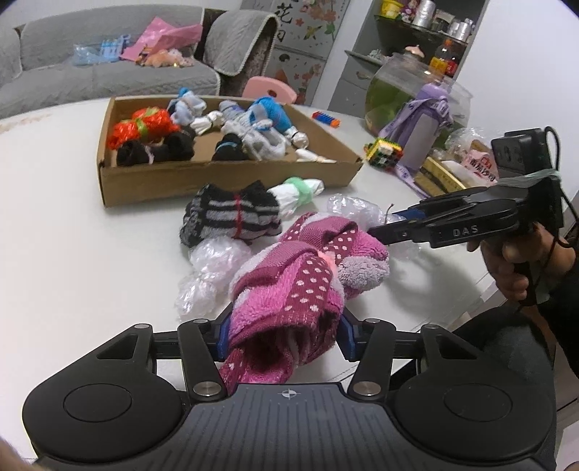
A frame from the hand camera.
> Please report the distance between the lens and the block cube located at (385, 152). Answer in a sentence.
The estimated depth of the block cube located at (385, 152) from the camera is 45.1 cm.
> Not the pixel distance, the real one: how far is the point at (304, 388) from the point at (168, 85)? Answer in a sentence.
The distance of the point at (304, 388) from the point at (168, 85) is about 121.4 cm.
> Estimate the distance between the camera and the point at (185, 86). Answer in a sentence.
By my estimate, the point at (185, 86) is 94.6 cm from the camera.
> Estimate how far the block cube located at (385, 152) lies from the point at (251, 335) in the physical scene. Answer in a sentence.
The block cube located at (385, 152) lies at a distance from the point at (251, 335) of about 45.2 cm.
